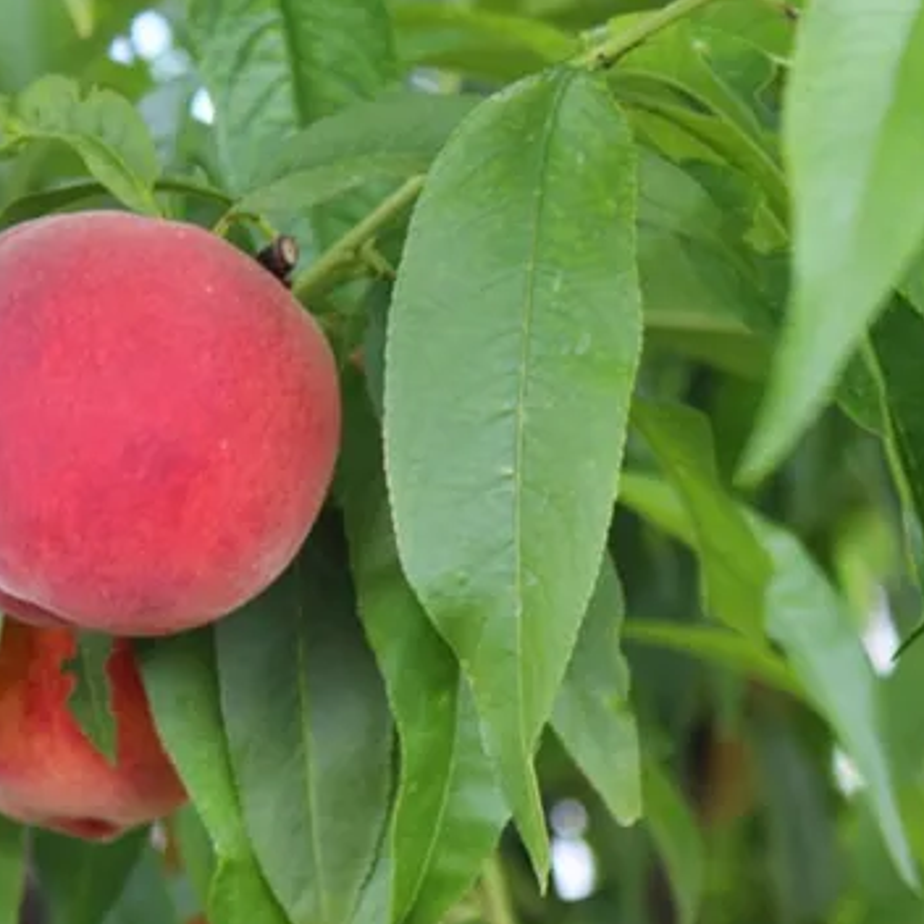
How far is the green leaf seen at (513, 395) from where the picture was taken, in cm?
It's about 45.5 centimeters away.
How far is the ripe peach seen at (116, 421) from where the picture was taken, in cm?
It's about 49.9 centimeters away.
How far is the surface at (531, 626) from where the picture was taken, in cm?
It's about 44.9 centimeters away.
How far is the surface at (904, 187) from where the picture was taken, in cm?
It's about 39.2 centimeters away.
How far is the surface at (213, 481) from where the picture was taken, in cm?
It's about 50.2 centimeters away.
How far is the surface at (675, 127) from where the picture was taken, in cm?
It's about 51.5 centimeters away.
